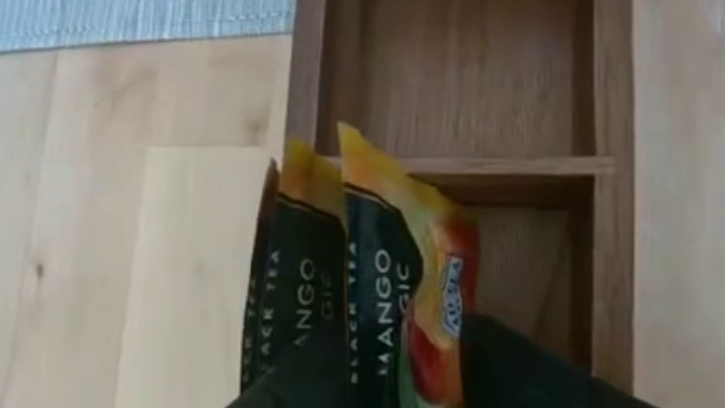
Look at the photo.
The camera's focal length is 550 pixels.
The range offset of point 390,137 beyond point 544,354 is 90 millimeters.
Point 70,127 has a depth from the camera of 206 millimeters.
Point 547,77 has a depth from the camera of 167 millimeters.
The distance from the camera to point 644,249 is 155 millimeters.
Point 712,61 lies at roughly 161 millimeters from the camera.
